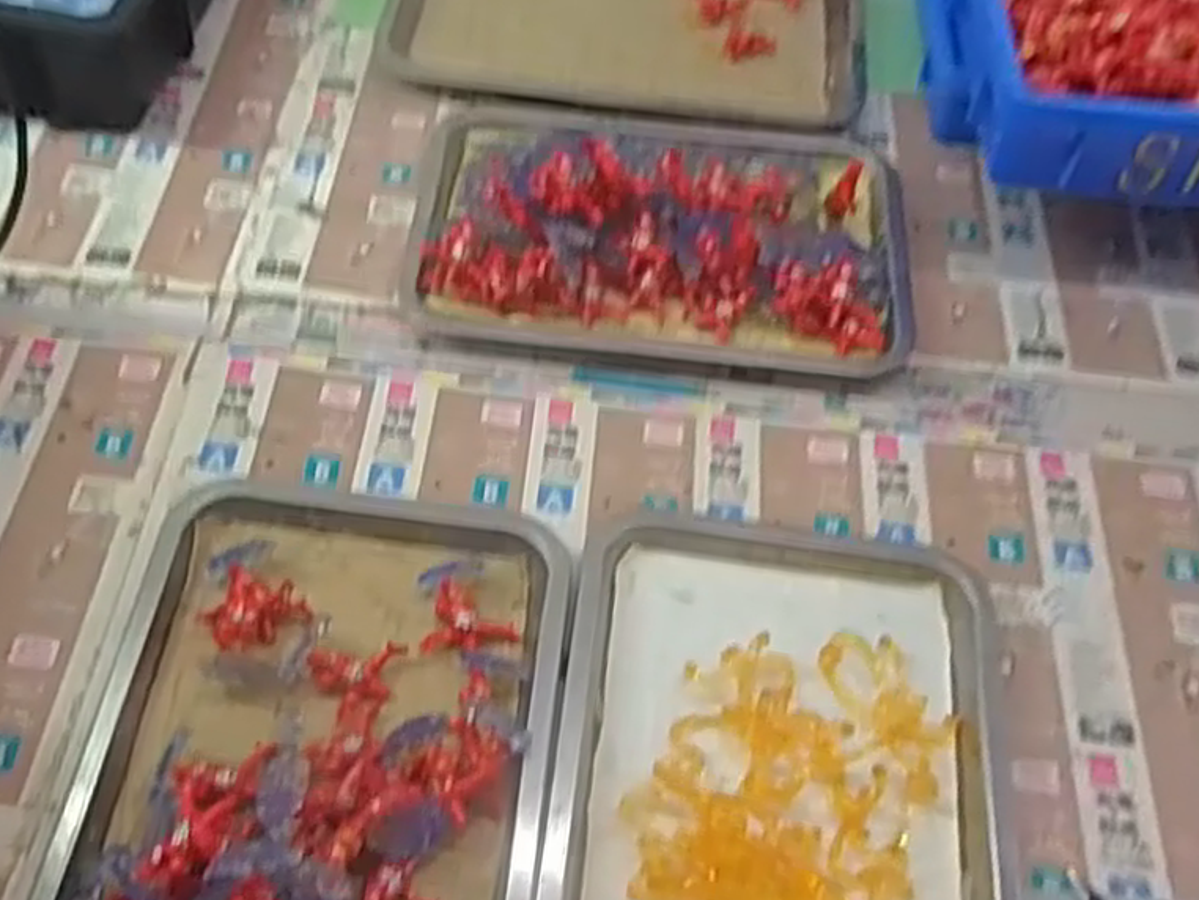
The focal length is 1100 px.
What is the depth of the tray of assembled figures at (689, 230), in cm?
68.7
